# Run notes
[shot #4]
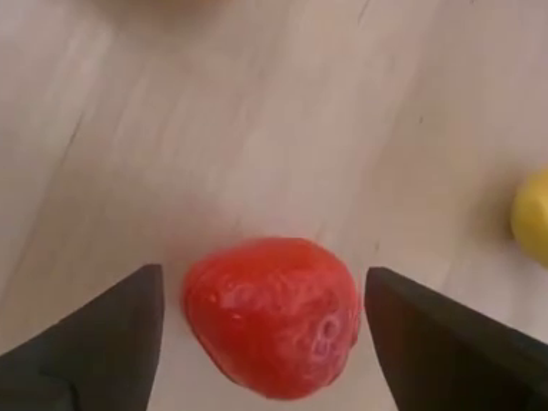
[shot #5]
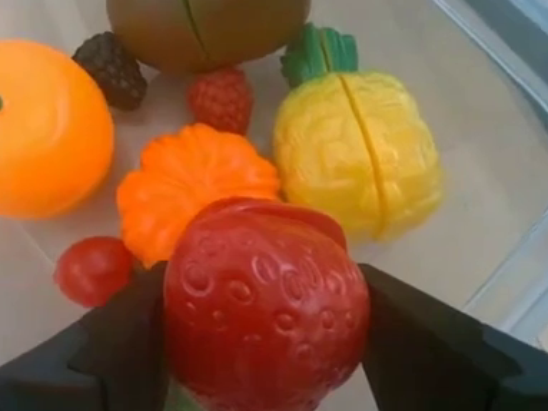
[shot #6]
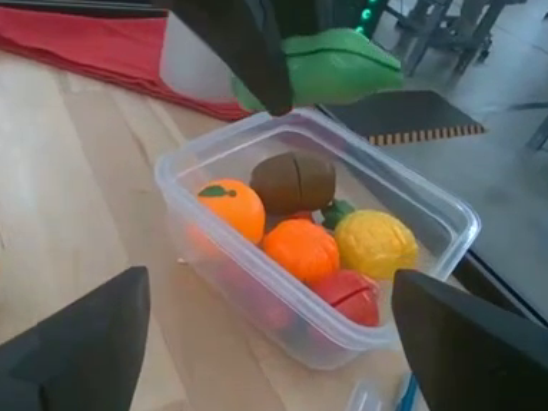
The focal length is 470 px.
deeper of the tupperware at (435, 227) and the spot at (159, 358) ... tupperware at (435, 227)
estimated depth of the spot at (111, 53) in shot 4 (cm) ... 12.4
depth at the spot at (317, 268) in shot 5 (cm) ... 8.7
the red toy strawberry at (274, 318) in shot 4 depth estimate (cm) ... 10.9
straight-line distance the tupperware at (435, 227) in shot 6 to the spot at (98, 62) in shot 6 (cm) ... 36.4
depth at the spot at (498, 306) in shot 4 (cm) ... 19.6
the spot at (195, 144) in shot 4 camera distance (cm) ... 13.7
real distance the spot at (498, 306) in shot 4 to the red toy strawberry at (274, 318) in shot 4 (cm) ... 12.5
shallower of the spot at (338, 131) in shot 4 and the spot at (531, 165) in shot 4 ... spot at (338, 131) in shot 4
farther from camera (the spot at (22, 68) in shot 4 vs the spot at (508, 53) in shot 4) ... spot at (508, 53) in shot 4
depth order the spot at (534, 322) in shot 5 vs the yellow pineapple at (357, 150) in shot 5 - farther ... spot at (534, 322) in shot 5
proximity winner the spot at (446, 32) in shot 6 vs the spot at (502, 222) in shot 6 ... spot at (502, 222) in shot 6
